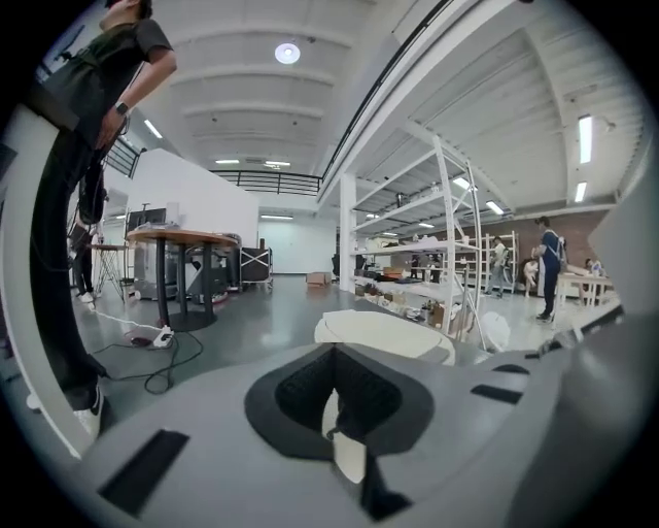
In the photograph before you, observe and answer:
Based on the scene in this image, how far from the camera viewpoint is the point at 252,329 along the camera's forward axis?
45.60 inches

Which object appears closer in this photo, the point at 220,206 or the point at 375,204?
the point at 375,204

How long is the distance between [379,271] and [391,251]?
0.691 meters

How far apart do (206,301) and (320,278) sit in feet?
7.252

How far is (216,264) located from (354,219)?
95.07 inches

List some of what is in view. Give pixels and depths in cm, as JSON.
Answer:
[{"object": "bin", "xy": [387, 336], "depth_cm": 26.9}]

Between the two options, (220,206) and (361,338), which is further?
(220,206)

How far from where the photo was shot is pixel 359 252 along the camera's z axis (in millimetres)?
2481

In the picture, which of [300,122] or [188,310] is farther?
[300,122]

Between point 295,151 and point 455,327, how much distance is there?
8.168 m

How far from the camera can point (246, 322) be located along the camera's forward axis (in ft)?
4.218

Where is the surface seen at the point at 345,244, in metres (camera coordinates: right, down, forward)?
(0.272, -0.395, 2.878)

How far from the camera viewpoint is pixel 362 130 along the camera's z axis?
6.652 feet

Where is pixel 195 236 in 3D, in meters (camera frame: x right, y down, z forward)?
(-0.942, -0.204, 0.868)

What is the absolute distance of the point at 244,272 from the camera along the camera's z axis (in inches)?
95.29

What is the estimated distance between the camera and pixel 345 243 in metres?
2.878

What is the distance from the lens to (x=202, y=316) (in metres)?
1.237

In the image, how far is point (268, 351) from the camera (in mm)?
879
